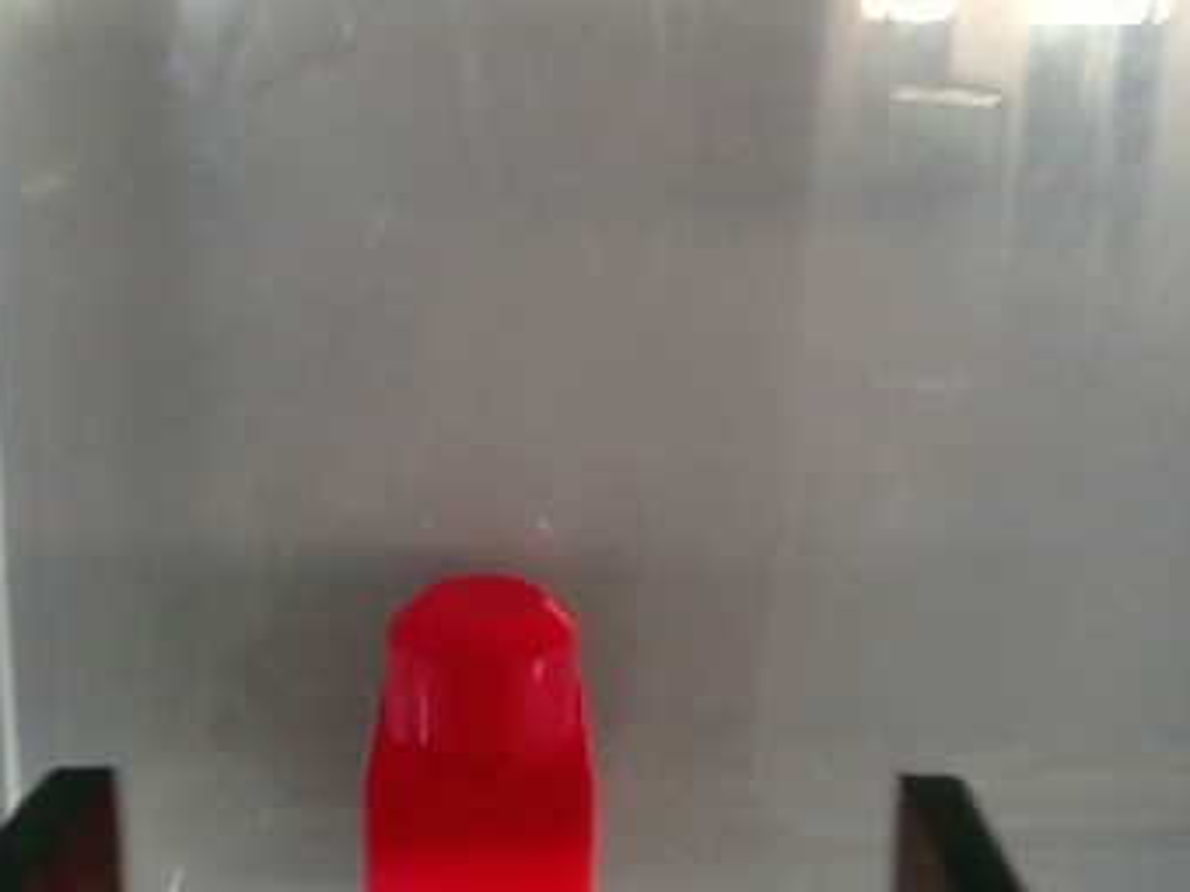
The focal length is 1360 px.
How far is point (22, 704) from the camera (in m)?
0.21
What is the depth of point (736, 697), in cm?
21.7
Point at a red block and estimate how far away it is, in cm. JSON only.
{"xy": [481, 802], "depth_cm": 17.8}
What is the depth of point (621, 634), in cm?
21.3
